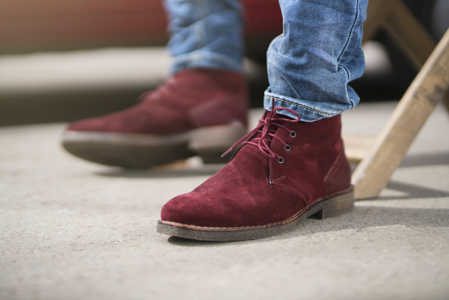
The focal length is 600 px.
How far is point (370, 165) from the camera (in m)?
0.939
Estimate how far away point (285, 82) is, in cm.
80.5
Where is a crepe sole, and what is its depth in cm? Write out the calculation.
Location: (262, 230)
Endpoints: (157, 232), (353, 205)
Size in the image = √((353 - 157)² + (232 - 205)²) = 198 px
Real size ≈ 25.3 cm
Distance = focal length × real size / size in the image = 600 × 25.3 / 198 = 76.7 cm
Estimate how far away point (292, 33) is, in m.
0.783
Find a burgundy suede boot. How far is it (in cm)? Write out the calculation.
Location: (267, 184)
Endpoints: (158, 232), (343, 148)
Size in the image = √((343 - 158)² + (232 - 148)²) = 203 px
Real size ≈ 26.9 cm
Distance = focal length × real size / size in the image = 600 × 26.9 / 203 = 79.5 cm
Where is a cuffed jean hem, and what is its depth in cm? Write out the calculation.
Location: (298, 107)
Endpoints: (263, 99), (350, 108)
Size in the image = √((350 - 263)² + (108 - 99)²) = 87 px
Real size ≈ 11.6 cm
Distance = focal length × real size / size in the image = 600 × 11.6 / 87 = 80.0 cm
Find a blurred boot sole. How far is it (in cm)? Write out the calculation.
Location: (152, 146)
Endpoints: (65, 148), (246, 132)
Size in the image = √((246 - 65)² + (148 - 132)²) = 182 px
Real size ≈ 34.8 cm
Distance = focal length × real size / size in the image = 600 × 34.8 / 182 = 114.7 cm
